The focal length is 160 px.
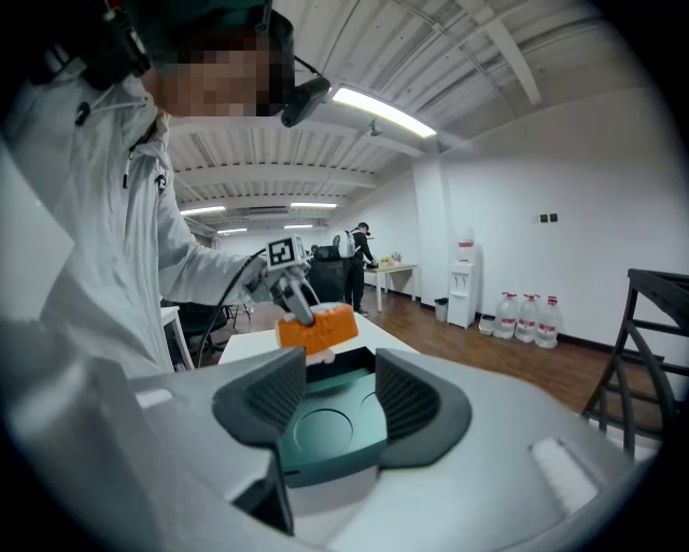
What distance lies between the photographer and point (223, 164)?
207.9 centimetres

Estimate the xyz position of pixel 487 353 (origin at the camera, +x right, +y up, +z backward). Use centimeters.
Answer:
(132.9, -74.8, -114.3)

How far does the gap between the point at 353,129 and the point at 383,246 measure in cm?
221.1

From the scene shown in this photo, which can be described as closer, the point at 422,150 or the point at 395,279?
the point at 422,150

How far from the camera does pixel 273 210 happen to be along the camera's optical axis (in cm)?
389.6

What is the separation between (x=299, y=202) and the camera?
12.579 feet

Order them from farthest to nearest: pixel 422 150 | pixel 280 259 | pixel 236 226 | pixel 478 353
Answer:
pixel 236 226
pixel 422 150
pixel 478 353
pixel 280 259

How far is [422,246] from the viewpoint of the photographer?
2235 mm

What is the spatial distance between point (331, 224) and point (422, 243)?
284.5 centimetres

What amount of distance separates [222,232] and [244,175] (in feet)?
7.185

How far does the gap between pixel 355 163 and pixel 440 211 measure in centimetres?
178.9

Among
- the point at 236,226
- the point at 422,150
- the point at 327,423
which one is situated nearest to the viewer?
the point at 327,423

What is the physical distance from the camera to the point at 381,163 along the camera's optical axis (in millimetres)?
2688

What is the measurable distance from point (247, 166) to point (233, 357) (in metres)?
3.084

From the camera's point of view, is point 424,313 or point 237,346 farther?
point 424,313

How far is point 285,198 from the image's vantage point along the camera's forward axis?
12.239 ft

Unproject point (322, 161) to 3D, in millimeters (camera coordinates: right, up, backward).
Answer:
(-398, 1988, -2552)

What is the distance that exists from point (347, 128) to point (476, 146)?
1.569 meters

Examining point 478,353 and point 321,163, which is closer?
point 478,353

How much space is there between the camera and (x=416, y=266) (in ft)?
8.171

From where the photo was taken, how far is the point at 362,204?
3.671 meters

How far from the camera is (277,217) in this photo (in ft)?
13.012

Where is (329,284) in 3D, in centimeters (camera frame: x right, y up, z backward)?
(-13.2, -9.8, -143.6)
